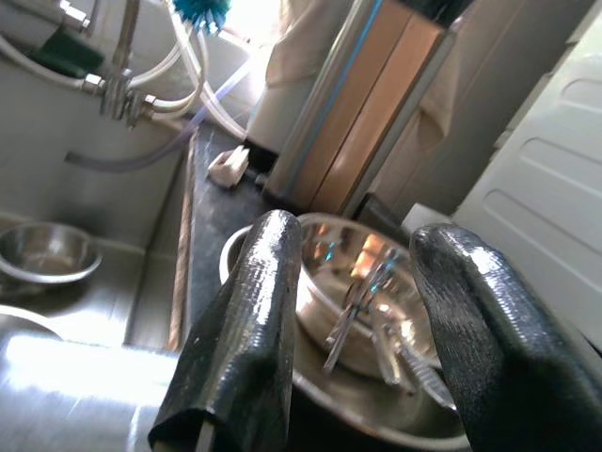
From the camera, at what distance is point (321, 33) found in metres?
0.44

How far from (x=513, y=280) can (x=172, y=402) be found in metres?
0.06

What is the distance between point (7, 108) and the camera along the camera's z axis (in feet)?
1.58

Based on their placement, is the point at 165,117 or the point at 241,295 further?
the point at 165,117

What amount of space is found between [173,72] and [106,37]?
0.10 m

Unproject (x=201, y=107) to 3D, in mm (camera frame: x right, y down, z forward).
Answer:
(-141, -158, 528)

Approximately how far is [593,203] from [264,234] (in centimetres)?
48.4

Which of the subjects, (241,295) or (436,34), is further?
(436,34)

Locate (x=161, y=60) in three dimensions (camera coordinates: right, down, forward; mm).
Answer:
(-200, -226, 531)

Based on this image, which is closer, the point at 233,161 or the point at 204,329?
the point at 204,329

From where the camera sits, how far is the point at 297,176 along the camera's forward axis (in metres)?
0.41

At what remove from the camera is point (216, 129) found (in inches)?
21.84

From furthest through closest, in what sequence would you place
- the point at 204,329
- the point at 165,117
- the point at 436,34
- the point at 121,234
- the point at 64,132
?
the point at 121,234
the point at 64,132
the point at 165,117
the point at 436,34
the point at 204,329

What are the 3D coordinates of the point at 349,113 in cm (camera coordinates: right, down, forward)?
(5.0, -11.1, 39.1)

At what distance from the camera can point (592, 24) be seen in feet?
1.65

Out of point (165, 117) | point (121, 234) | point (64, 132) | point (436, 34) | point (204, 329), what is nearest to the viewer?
point (204, 329)

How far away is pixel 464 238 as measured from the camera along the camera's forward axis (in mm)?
81

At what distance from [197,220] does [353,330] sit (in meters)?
0.16

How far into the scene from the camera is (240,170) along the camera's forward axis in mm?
422

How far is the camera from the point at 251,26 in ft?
1.80

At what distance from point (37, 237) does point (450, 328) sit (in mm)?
579

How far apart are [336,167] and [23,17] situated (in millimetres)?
432

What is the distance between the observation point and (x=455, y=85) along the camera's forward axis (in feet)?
1.71
